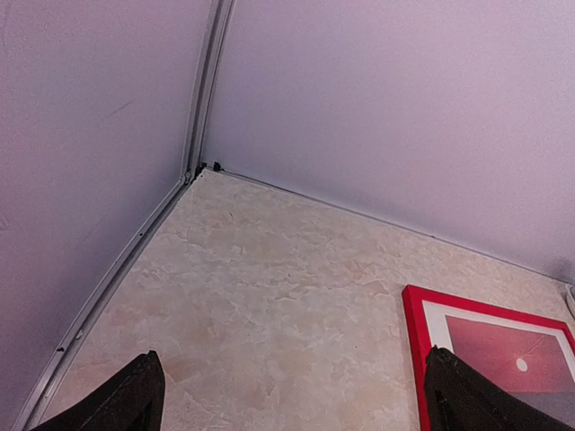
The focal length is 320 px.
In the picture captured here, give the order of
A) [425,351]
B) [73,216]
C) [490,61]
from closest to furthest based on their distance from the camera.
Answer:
[73,216] < [425,351] < [490,61]

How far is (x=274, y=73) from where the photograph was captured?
0.516m

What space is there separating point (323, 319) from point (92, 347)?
0.271 metres

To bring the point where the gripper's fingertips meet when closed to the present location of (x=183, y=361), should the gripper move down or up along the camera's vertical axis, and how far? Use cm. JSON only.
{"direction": "down", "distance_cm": 9.6}

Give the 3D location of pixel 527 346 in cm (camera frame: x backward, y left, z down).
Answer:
(-40.4, -41.1, 22.3)

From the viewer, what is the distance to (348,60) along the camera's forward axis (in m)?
0.490

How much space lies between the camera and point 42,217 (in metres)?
0.224

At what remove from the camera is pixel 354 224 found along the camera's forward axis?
0.580 m

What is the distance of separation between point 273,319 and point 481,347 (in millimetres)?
317

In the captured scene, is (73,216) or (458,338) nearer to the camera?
(73,216)

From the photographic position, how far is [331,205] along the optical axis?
64.1cm

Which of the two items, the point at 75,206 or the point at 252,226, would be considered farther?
the point at 252,226

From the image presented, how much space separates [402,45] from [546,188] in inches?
18.19

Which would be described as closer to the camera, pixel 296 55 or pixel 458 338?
pixel 458 338

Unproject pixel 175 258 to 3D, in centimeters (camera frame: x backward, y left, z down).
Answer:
(-39.5, 14.7, 5.5)

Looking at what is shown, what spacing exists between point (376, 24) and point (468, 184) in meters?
0.362

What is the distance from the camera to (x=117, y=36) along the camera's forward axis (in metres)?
0.243

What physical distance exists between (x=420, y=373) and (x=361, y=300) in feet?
0.439

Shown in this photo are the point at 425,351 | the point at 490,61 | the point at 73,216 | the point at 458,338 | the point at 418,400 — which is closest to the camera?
the point at 73,216

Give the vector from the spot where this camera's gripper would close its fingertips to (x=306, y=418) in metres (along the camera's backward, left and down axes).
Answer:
(-0.174, -0.017, 0.149)

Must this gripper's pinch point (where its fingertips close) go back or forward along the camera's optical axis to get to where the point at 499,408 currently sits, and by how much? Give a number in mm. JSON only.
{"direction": "back", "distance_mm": 41}

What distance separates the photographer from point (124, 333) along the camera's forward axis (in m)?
0.287

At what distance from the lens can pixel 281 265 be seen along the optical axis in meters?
0.441

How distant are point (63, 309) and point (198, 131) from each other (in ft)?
1.285

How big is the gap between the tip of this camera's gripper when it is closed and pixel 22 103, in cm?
24.2

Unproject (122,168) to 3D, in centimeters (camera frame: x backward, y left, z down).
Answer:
(-35.4, 20.5, -5.9)

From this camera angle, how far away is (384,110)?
0.529 m
